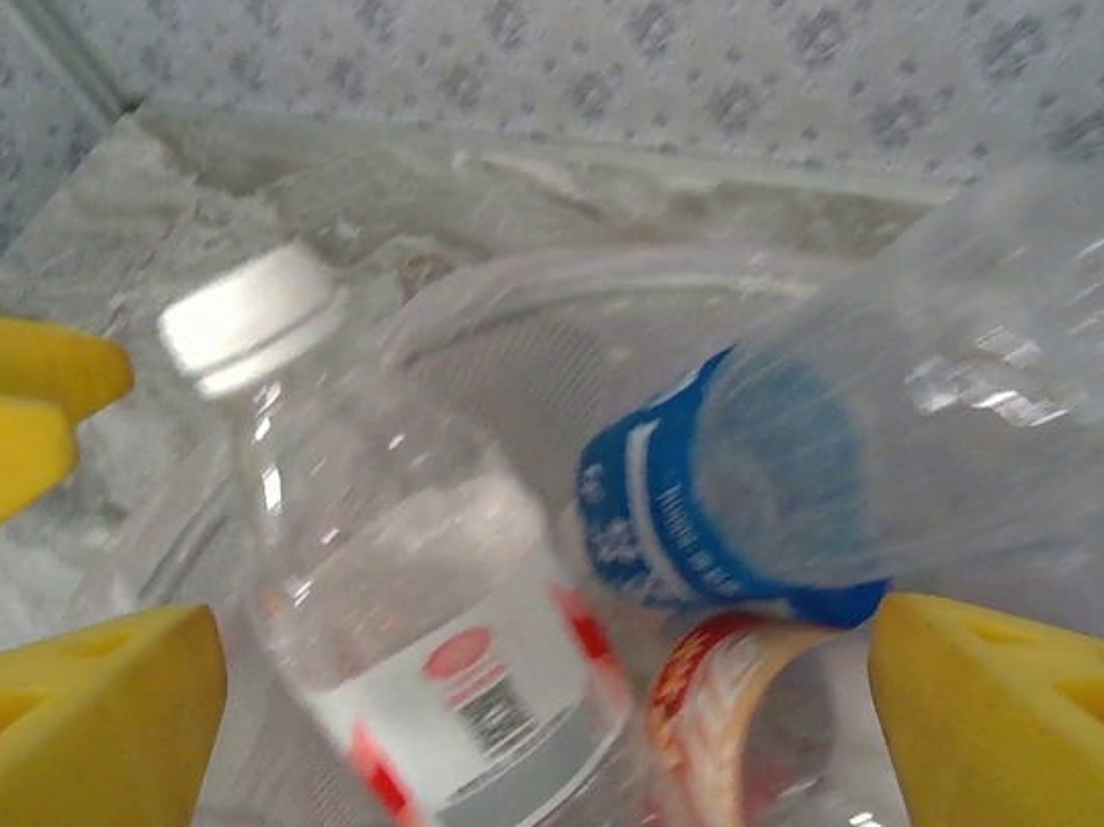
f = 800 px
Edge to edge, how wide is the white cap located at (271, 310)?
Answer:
It measures about 2.0 cm.
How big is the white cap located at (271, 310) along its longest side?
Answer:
Around 3.4 cm, longest side.
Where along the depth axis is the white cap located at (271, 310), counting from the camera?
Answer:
Looks like 14.9 cm.
